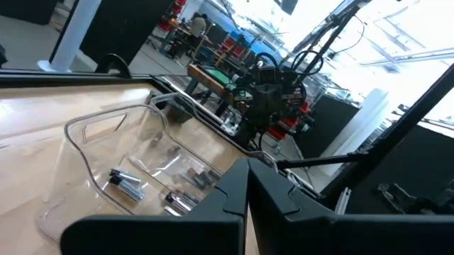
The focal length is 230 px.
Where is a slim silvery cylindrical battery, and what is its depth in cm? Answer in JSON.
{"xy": [125, 186], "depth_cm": 32.2}
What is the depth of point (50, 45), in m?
2.783
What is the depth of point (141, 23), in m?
3.123
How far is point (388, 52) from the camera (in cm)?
413.7
